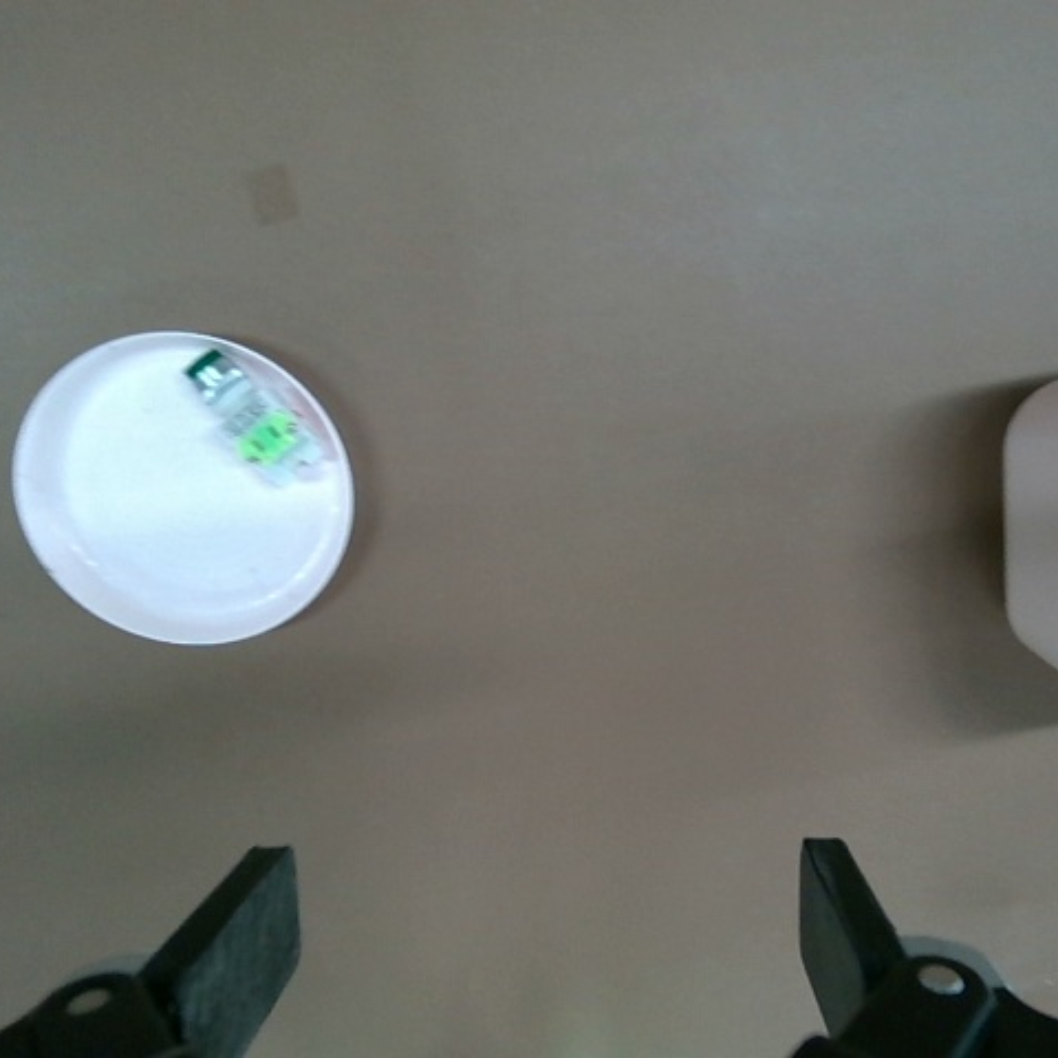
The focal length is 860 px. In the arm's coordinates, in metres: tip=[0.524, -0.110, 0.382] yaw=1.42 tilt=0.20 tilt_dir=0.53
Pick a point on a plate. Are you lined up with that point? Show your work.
Plate: at (164, 534)
Spot straight below the gripper: (513, 493)
Gap right in the picture ≈ -0.212 m
Gap up in the picture ≈ -0.015 m
Picture right, in the arm's axes = (cos(yaw), sin(yaw)) = (cos(1.42), sin(1.42)) = (0.150, 0.989)
Picture up, in the arm's axes = (-sin(yaw), cos(yaw)) = (-0.989, 0.150)
Move = gap right · picture right + gap up · picture up = -0.212 · (0.150, 0.989) + (-0.015) · (-0.989, 0.150) = (-0.017, -0.212) m
Goal = tip + move = (0.524, -0.110) + (-0.017, -0.212) = (0.507, -0.322) m
Distance to move = √((-0.017)² + (-0.212)²) = 0.213 m
Lined up (within 0.02 m)? 0.213 ≥ 0.02, so no
